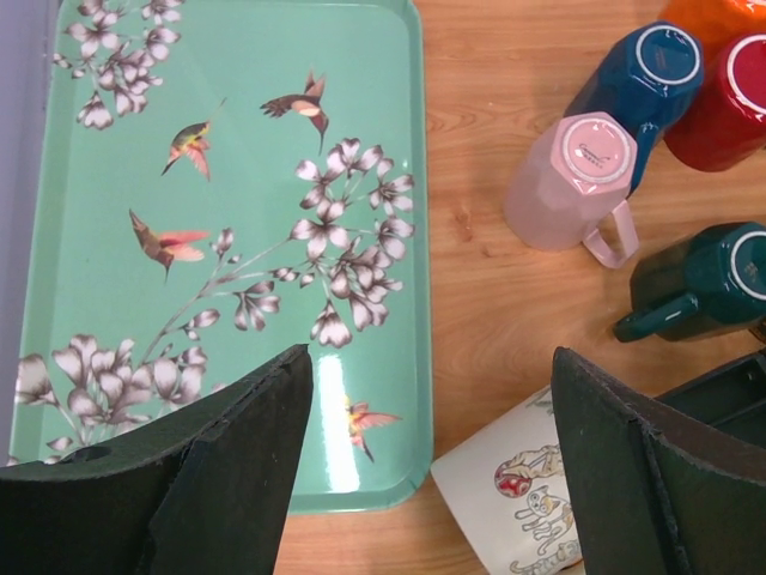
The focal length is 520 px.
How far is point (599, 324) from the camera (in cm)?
44.1
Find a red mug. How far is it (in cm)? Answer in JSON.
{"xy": [755, 96], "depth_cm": 39.4}
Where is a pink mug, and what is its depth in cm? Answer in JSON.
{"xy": [569, 192], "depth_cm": 35.0}
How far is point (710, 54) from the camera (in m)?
0.455
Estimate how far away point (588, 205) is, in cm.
35.6
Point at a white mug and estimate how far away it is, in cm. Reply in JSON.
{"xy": [498, 476], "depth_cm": 32.3}
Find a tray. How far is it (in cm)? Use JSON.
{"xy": [208, 262], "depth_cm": 42.0}
